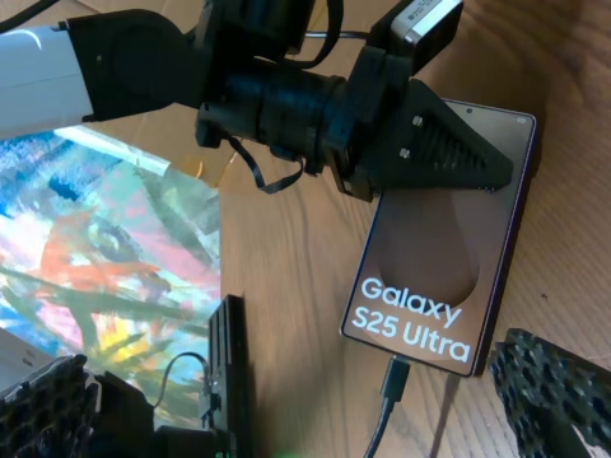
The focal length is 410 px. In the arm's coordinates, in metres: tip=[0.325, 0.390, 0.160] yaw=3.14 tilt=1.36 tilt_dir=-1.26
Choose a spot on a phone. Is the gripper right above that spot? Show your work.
Phone: pixel (434, 265)
Where the gripper would land: below the image
Offset right in the image ≈ -0.028 m
Offset up in the image ≈ 0.113 m
Image right, in the arm's axes = (cos(yaw), sin(yaw)) = (cos(3.14), sin(3.14)) = (-1.000, 0.002)
Image up, in the arm's axes = (-sin(yaw), cos(yaw)) = (-0.002, -1.000)
Move = offset right · image right + offset up · image up = -0.028 · (-1.000, 0.002) + 0.113 · (-0.002, -1.000) = (0.028, -0.113) m
Goal = tip + move = (0.325, 0.390) + (0.028, -0.113) = (0.353, 0.277) m
Length of the move = √(0.028² + (-0.113)²) = 0.116 m
Lined up (within 0.02 m)? 0.116 ≥ 0.02, so no
